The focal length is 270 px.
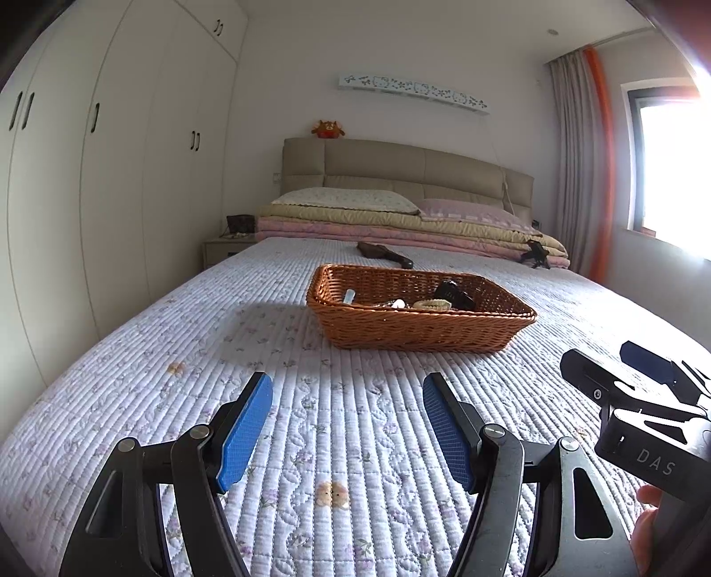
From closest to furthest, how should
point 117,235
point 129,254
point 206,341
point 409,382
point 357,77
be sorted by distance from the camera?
point 409,382
point 206,341
point 117,235
point 129,254
point 357,77

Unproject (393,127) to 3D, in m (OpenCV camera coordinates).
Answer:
(0.318, -1.272, 1.673)

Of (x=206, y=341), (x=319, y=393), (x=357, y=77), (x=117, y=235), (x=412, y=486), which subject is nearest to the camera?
(x=412, y=486)

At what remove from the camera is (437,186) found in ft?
5.522

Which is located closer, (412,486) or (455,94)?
(412,486)

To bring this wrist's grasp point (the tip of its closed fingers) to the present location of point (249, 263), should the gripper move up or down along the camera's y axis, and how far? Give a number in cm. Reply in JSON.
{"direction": "up", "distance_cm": 14.0}

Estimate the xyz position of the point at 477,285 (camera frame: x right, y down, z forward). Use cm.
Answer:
(22.1, -3.1, 43.7)

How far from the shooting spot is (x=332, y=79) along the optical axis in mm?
1528

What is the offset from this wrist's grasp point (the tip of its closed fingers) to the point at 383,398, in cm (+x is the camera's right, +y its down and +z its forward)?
(3.1, 5.2, 10.8)

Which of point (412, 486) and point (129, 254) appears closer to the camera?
point (412, 486)

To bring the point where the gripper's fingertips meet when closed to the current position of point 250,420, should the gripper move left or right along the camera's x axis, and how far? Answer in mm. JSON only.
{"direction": "left", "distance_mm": 34}

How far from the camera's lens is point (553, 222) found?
1.867 metres

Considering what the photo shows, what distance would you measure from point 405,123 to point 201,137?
1.422 metres

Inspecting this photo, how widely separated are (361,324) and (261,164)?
6.354 ft

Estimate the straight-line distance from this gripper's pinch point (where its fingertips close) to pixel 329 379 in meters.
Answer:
0.140

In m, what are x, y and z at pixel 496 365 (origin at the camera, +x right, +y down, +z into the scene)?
(0.180, 0.077, 0.296)

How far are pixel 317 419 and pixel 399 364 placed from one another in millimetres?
120

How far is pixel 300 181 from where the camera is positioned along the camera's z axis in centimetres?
166.9

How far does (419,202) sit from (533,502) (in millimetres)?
1442

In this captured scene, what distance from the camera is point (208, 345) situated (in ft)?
0.966

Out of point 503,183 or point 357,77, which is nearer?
point 357,77

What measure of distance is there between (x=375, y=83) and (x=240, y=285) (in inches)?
73.74

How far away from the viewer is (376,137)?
170.6 centimetres

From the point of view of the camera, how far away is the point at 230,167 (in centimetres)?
176.8

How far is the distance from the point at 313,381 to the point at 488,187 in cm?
199.0

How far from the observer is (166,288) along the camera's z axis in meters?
1.288

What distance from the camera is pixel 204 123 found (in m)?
1.330
